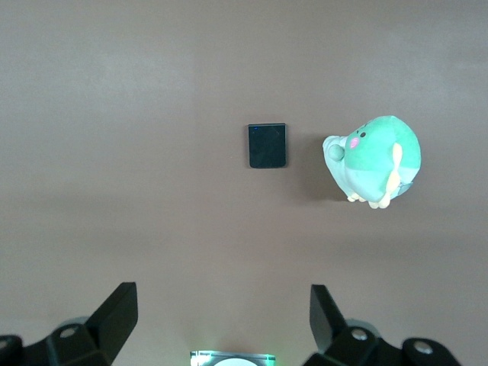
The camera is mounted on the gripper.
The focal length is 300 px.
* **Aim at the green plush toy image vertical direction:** Up.
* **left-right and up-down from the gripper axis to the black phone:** Right by 5.6 cm, up by 10.3 cm.
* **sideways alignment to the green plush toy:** Right by 18.9 cm.
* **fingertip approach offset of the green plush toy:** 24.6 cm.
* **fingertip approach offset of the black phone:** 41.9 cm.
